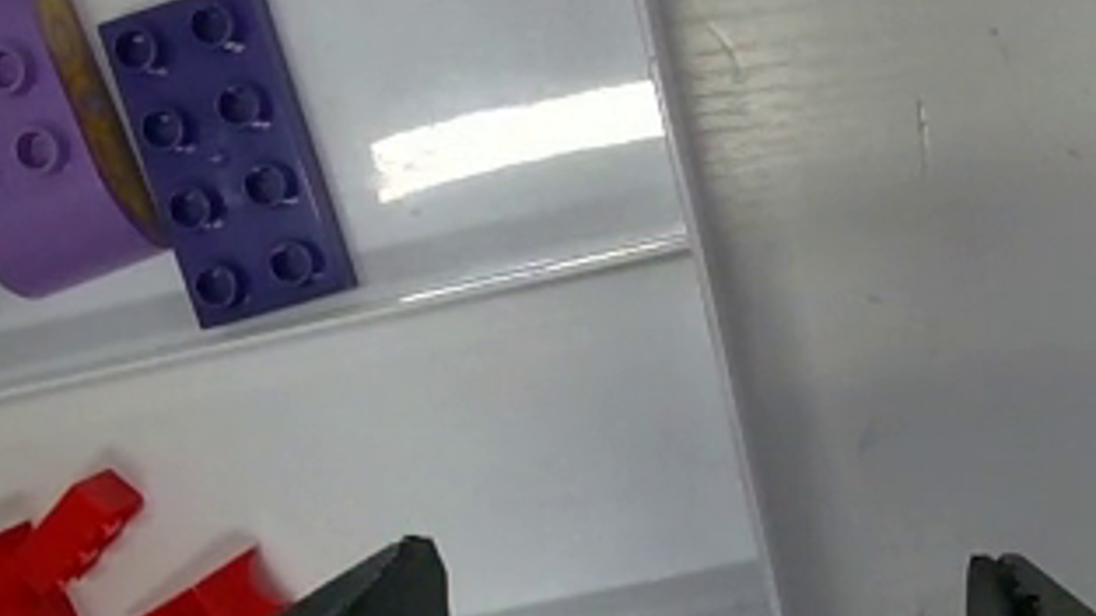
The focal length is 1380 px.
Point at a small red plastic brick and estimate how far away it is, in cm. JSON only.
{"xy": [103, 505], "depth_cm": 28.2}
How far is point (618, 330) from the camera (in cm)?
28.7
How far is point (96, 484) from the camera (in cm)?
28.5
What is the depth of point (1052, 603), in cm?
12.6
